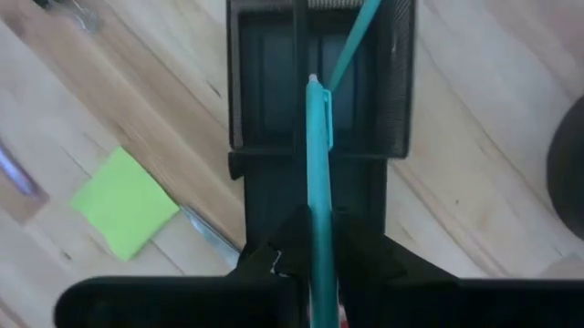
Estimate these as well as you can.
Prompt: Is the surface at (x=182, y=265) in excess of 60 cm from the lens?
Response: No

Prompt: Please report the distance between the lens and the surface at (x=101, y=47).
Response: 25 cm

Prompt: Please tell me the depth of the surface at (x=555, y=240) as seen from the camera.
Response: 24 cm

Prompt: Estimate depth: the surface at (x=333, y=195).
Response: 24 cm

Prompt: In the actual world, the surface at (x=237, y=301) is how far from the surface at (x=379, y=170)?
Response: 21 cm

